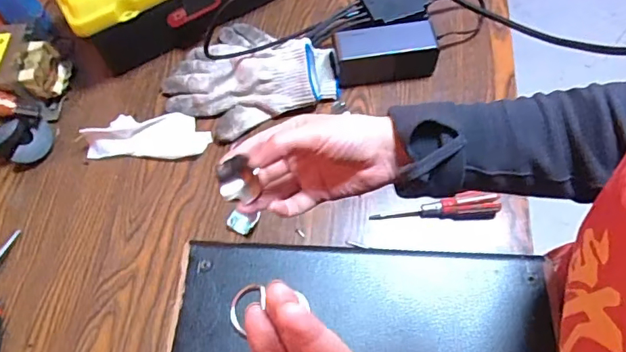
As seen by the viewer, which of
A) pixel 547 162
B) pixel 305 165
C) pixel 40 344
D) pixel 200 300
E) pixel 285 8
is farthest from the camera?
pixel 285 8

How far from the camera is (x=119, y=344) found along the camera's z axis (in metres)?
0.489

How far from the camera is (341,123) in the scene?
1.158ft

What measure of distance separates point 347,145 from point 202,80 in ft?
1.055

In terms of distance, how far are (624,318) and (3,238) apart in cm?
57.7

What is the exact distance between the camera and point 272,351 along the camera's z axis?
21.6 cm

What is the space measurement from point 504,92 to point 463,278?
1.302 ft

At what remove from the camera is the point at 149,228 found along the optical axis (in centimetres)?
54.6

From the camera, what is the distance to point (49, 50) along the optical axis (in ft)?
1.974

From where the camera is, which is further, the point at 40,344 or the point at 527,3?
the point at 527,3

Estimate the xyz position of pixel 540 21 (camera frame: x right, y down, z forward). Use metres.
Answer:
(0.764, -0.520, 1.637)

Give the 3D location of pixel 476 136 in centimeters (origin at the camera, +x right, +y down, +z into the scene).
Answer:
(11.4, -2.8, 33.9)

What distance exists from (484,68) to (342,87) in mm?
191

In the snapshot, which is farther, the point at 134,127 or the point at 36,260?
the point at 134,127

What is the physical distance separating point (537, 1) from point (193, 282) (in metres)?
1.702

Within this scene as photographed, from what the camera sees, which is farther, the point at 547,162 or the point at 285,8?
the point at 285,8

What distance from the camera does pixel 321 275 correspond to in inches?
12.06

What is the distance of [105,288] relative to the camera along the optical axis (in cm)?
51.6

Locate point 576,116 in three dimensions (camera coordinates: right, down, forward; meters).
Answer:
(0.183, -0.042, 0.339)

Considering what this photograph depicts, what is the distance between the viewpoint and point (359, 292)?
30.3 centimetres

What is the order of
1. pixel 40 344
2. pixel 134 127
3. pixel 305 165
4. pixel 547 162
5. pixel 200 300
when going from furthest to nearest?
pixel 134 127 > pixel 40 344 > pixel 305 165 > pixel 547 162 > pixel 200 300

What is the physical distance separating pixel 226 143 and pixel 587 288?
0.443 metres

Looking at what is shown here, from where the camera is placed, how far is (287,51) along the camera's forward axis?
0.612 meters
